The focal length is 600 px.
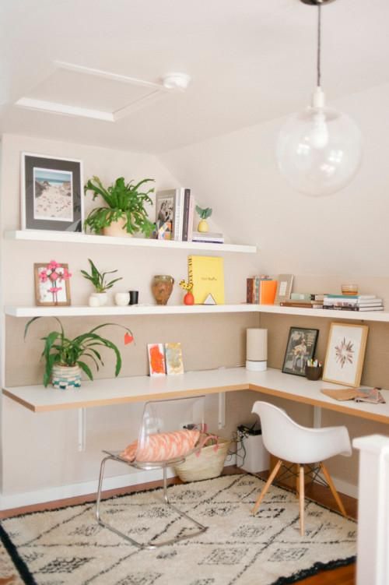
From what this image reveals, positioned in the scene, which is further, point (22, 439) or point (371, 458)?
point (22, 439)

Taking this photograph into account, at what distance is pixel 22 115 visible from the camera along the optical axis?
3.19 meters

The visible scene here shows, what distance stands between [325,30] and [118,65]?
84 cm

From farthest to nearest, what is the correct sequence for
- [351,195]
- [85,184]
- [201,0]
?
[85,184], [351,195], [201,0]

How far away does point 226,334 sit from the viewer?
14.9ft

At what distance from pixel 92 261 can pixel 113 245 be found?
19cm

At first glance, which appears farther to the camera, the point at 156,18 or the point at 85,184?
the point at 85,184

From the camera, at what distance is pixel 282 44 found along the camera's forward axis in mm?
2189

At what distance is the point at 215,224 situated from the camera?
175 inches

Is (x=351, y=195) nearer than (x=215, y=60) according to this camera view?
No

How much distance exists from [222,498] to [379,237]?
1869 millimetres

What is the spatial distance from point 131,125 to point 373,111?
1329 mm

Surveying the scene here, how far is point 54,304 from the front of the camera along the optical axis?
3.73 meters

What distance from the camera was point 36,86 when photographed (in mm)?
2656

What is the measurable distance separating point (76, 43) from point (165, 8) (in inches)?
17.3

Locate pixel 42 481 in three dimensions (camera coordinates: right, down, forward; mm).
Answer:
(-959, 1187, 3801)

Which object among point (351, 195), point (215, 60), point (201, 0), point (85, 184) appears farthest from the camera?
point (85, 184)

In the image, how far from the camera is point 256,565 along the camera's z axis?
9.68ft

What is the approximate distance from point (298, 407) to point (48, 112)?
267 cm

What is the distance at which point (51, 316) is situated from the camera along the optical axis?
3750 millimetres

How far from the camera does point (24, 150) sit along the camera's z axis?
146 inches

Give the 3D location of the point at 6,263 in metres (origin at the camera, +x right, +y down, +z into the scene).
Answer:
(-1.14, -0.17, 3.66)

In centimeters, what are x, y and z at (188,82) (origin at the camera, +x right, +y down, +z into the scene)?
(-2, -90, 257)
